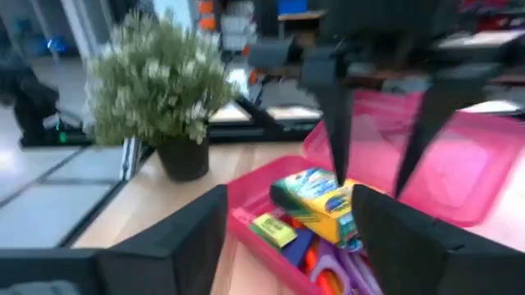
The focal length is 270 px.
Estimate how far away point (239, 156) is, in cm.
44.7
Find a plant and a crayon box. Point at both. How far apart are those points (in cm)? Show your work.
Plant: at (160, 90), depth ≈ 28.7 cm
Crayon box: at (316, 204), depth ≈ 24.8 cm
Difference across the image ≈ 19.8 cm
Depth difference = 28.7 - 24.8 = 3.9 cm
Total distance = √(difference across the image² + depth difference²) = √(19.8² + 3.9²) = 20.2 cm
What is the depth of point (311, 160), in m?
0.35
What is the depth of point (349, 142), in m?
0.19
